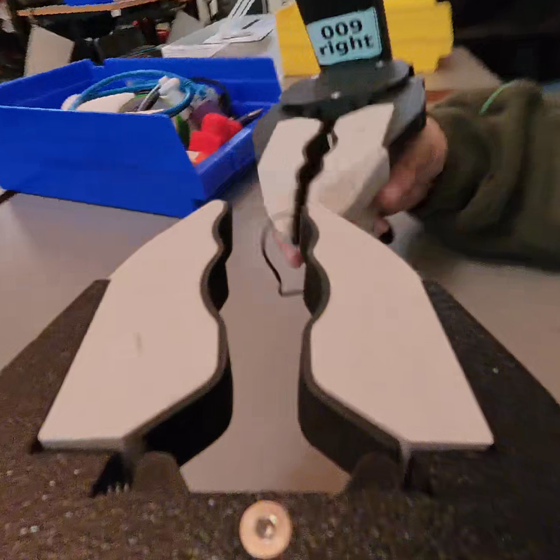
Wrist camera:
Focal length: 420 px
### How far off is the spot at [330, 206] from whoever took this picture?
6.5 inches.

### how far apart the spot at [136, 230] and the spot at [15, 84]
10.5 inches.

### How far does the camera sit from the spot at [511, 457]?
2.5 inches.

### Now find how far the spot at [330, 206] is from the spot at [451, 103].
7.5 inches.

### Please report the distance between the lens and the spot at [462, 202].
11.4 inches.

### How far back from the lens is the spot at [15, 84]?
18.0 inches.

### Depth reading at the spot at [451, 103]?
11.5 inches.

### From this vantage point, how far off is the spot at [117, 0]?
116.4 inches.

